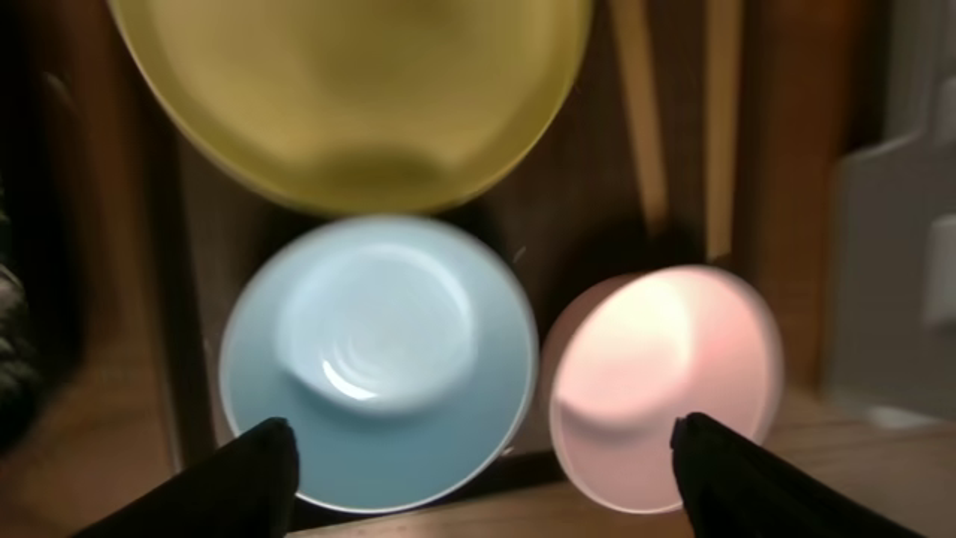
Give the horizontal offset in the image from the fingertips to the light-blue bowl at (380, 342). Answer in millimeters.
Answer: 47 mm left or so.
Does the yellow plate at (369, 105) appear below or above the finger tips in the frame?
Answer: In the frame, the yellow plate at (369, 105) is above the finger tips.
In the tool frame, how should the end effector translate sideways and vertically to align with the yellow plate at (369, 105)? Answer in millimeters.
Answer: It's 49 mm left and 44 mm up.
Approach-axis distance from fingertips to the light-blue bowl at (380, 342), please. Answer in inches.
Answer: The light-blue bowl at (380, 342): 4.6 in.
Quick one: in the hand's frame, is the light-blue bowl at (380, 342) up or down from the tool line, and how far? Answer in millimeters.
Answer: You'd move 58 mm down.
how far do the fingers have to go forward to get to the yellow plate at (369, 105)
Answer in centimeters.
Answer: 15.5 cm forward.
